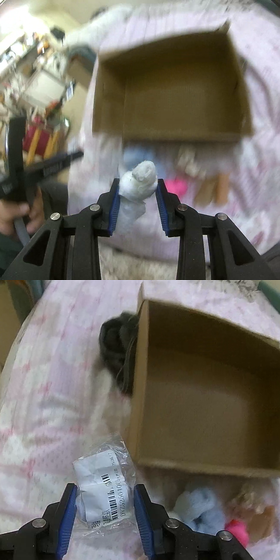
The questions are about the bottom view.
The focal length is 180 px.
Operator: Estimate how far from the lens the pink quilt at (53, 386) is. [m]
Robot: 0.260 meters
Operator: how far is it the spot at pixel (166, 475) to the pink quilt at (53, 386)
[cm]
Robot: 21.2 centimeters
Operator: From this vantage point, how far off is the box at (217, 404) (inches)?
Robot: 11.4 inches
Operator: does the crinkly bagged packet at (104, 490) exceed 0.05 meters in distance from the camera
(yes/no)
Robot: Yes
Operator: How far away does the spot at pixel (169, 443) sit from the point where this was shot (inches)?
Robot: 10.4 inches
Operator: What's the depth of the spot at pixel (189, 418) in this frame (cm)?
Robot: 27.6 centimeters
